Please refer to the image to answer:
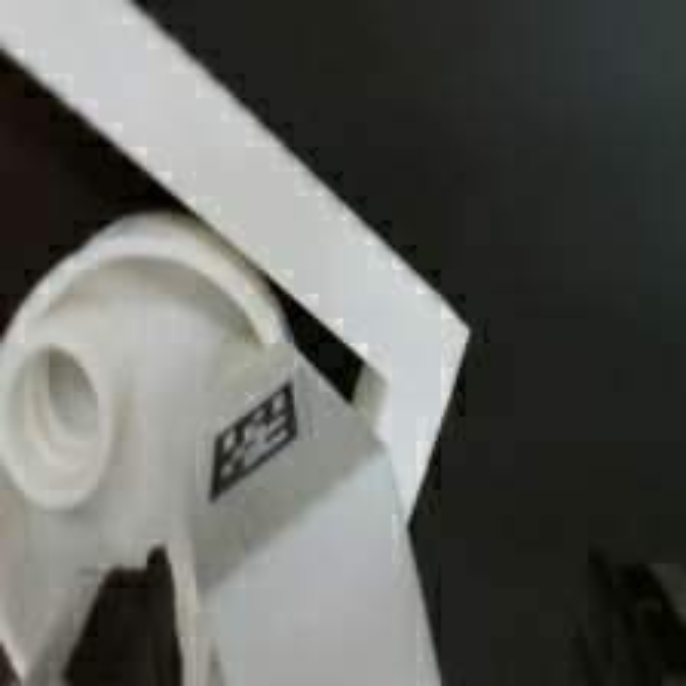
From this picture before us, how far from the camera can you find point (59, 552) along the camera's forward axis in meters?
0.163

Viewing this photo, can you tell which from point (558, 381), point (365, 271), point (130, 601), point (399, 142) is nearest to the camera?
point (130, 601)

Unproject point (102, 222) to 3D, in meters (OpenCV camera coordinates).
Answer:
(-0.080, -0.021, 0.158)

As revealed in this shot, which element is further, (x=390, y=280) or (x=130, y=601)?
(x=390, y=280)

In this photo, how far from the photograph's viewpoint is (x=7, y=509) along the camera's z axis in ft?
0.486

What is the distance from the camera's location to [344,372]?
17.9cm

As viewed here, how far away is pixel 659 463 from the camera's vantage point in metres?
0.209

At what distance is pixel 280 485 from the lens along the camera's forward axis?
91 millimetres

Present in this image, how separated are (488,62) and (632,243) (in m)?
0.073

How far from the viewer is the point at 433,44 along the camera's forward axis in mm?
167

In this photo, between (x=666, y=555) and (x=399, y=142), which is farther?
(x=666, y=555)

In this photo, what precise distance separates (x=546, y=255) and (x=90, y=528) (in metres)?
0.174

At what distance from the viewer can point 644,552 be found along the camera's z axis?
0.215 metres

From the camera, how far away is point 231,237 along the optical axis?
0.139 metres

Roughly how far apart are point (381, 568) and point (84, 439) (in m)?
0.117

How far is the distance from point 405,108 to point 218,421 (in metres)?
0.089

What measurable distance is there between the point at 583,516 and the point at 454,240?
0.092 m

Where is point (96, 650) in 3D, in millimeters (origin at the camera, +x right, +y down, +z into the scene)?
(-35, 25, 68)

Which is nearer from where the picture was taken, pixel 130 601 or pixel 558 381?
pixel 130 601

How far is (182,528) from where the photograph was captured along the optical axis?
0.564ft

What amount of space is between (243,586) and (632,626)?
0.061 m

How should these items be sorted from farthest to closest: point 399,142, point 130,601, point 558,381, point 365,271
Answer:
point 558,381, point 399,142, point 365,271, point 130,601

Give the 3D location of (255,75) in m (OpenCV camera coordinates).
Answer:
(-0.030, -0.049, 0.160)
